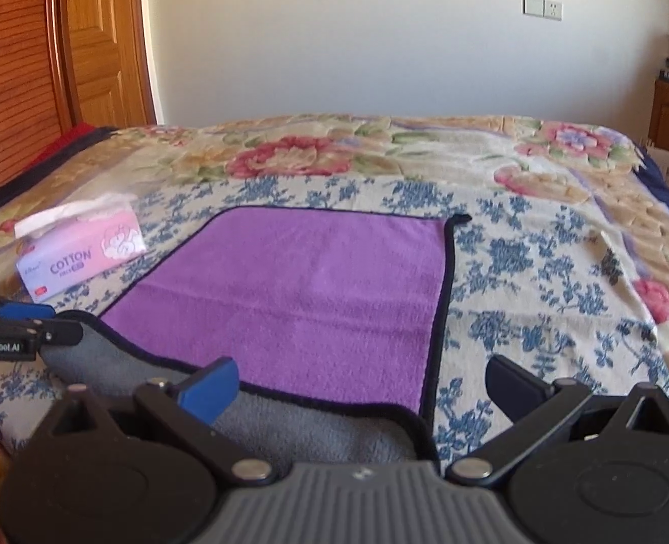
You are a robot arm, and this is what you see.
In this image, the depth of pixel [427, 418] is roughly 8 inches.
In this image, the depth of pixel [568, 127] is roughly 29 inches.
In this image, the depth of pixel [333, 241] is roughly 15 inches.
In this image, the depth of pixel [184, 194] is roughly 22 inches.
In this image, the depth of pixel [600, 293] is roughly 11 inches.
